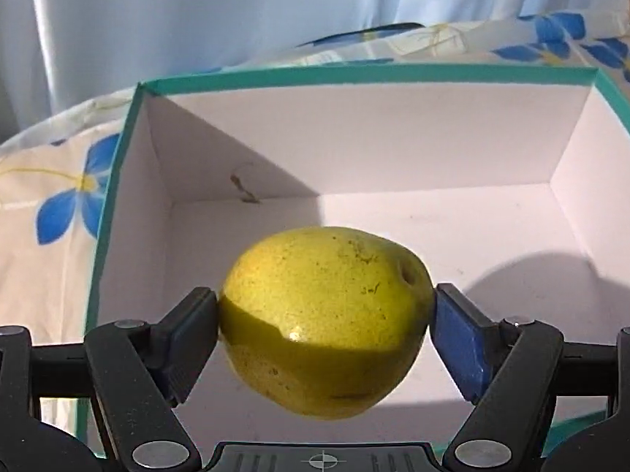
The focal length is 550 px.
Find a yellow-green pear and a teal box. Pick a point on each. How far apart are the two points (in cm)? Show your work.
Yellow-green pear: pixel (322, 319), depth ≈ 12.0 cm
Teal box: pixel (609, 183), depth ≈ 30.7 cm
Difference across the image ≈ 18.1 cm
Depth difference = 30.7 − 12.0 = 18.7 cm
Straight-line distance = √(difference across the image² + depth difference²) = √(18.1² + 18.7²) = 26.0 cm
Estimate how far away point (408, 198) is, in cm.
37.0
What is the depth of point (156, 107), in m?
0.30
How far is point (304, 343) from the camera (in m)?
0.12
